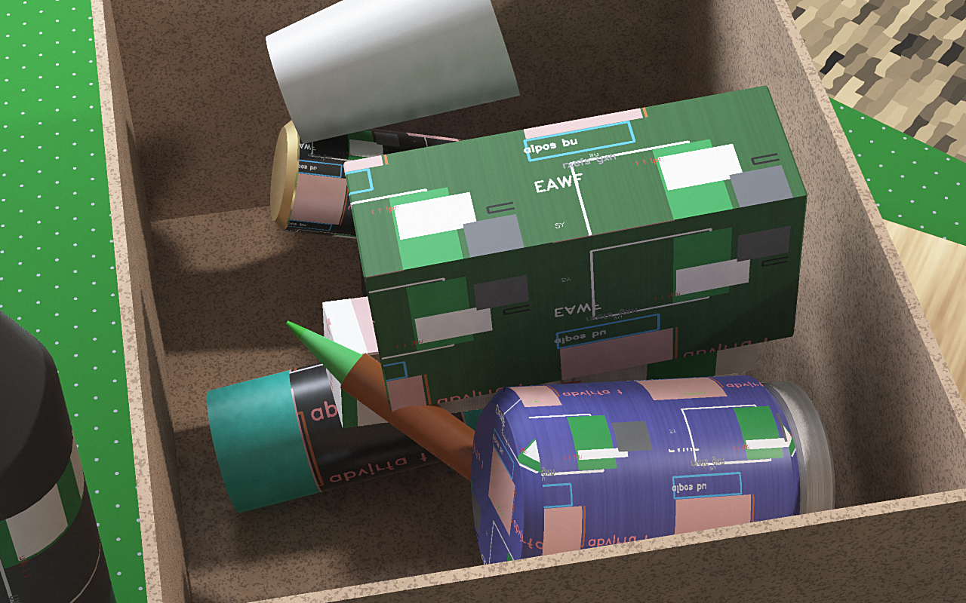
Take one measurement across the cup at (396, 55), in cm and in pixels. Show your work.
Actual span ≈ 10.1 cm
Edges: (278, 82), (500, 32)
Span in the image = √((500 - 278)² + (82 - 32)²) = 228 px
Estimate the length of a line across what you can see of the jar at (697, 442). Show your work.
Actual span ≈ 14.1 cm
Edges: (471, 479), (823, 423)
Span in the image = √((823 - 471)² + (479 - 423)²) = 356 px
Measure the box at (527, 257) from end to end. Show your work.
Actual span ≈ 17.2 cm
Edges: (366, 287), (805, 206)
Span in the image = √((805 - 366)² + (287 - 206)²) = 446 px
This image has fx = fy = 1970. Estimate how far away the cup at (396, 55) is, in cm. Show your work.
Distance from the camera = focal length × actual span / span in the image = 1970 × 10.1 / 228 = 87.3 cm
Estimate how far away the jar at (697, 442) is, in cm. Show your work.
Distance from the camera = focal length × actual span / span in the image = 1970 × 14.1 / 356 = 78.0 cm
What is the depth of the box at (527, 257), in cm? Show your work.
Distance from the camera = focal length × actual span / span in the image = 1970 × 17.2 / 446 = 76.0 cm
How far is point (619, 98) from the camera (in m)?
1.072
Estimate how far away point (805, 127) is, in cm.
84.7
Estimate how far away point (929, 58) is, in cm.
211.3
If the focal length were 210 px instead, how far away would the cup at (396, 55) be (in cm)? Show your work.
Distance from the camera = focal length × actual span / span in the image = 210 × 10.1 / 228 = 9.3 cm
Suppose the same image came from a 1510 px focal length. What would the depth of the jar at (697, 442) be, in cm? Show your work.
Distance from the camera = focal length × actual span / span in the image = 1510 × 14.1 / 356 = 59.8 cm
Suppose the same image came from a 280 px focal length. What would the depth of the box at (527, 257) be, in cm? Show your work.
Distance from the camera = focal length × actual span / span in the image = 280 × 17.2 / 446 = 10.8 cm
